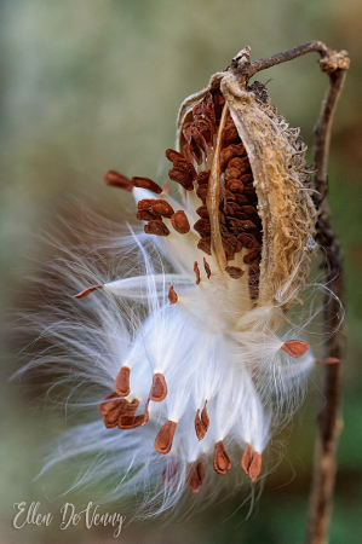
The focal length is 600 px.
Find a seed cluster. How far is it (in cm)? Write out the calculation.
Position in the image: (230, 180)
Opposite edges: (194, 108), (252, 299)
Apparent size = sqrt((252 - 194)**2 + (299 - 108)**2) = 200 px
Real size ~ 5.1 cm
Depth = focal length * real size / apparent size = 600 * 5.1 / 200 = 15.3 cm
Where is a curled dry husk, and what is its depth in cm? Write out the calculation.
Position in the image: (269, 184)
Opposite edges: (237, 56), (296, 297)
Apparent size = sqrt((296 - 237)**2 + (297 - 56)**2) = 248 px
Real size ~ 6.1 cm
Depth = focal length * real size / apparent size = 600 * 6.1 / 248 = 14.8 cm
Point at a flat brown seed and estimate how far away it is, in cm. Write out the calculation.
Position in the image: (196, 475)
Opposite edges: (194, 492), (201, 456)
Apparent size = sqrt((201 - 194)**2 + (492 - 456)**2) = 37 px
Real size ~ 1.1 cm
Depth = focal length * real size / apparent size = 600 * 1.1 / 37 = 17.8 cm
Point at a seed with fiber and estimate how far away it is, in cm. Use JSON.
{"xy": [165, 438], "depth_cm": 15.3}
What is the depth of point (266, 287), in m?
0.154
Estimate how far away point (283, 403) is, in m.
0.179
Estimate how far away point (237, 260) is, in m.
0.159
